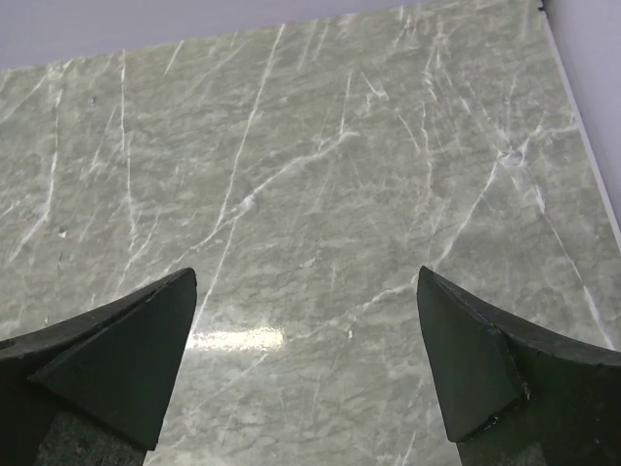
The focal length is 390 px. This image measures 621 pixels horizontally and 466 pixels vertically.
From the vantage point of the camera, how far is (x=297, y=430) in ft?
1.139

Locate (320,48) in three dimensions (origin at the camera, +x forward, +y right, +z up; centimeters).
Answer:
(50.4, 1.4, 24.4)

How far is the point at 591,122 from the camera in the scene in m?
0.410

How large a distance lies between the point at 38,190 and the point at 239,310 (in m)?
0.327

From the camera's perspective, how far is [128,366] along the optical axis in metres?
0.098

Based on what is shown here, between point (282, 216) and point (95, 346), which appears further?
point (282, 216)

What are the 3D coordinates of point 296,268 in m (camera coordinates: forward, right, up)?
(0.402, -0.015, -0.037)

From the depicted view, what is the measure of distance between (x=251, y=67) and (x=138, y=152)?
0.608ft

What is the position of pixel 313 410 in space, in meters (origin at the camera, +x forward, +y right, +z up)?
(0.351, 0.003, -0.163)

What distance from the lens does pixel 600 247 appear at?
1.175 feet

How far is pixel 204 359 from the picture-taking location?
385mm

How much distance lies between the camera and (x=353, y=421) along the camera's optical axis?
1.121 feet

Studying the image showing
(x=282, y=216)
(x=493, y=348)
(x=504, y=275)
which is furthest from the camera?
(x=282, y=216)

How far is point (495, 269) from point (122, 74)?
549 millimetres

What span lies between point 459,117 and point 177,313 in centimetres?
40.4

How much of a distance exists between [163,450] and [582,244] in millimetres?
445

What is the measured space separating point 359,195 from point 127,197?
0.282 meters

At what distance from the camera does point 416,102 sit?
450mm

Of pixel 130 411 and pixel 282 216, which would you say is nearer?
pixel 130 411

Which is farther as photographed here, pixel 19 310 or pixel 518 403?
pixel 19 310

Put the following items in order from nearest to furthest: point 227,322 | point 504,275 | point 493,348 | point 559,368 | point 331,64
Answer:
point 559,368, point 493,348, point 504,275, point 227,322, point 331,64

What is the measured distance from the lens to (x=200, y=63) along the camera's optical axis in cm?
53.0

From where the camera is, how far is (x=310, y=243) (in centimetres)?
40.9
